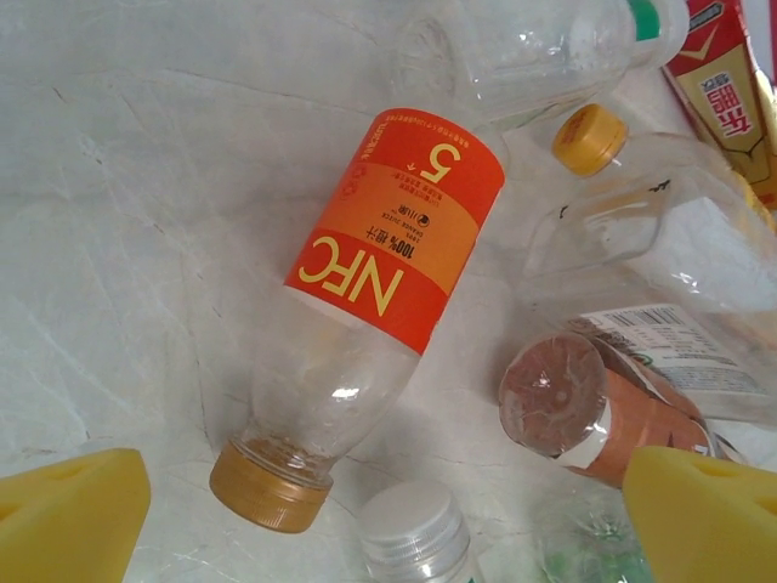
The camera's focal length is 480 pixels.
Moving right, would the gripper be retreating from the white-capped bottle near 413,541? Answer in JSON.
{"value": false}
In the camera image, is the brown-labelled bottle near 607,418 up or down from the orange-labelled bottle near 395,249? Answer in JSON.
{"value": "down"}
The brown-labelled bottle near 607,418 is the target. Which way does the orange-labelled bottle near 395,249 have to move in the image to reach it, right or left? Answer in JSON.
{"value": "right"}
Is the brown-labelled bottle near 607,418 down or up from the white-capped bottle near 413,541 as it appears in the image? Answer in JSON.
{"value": "up"}
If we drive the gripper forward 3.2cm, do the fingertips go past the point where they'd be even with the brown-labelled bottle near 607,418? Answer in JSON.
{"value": false}
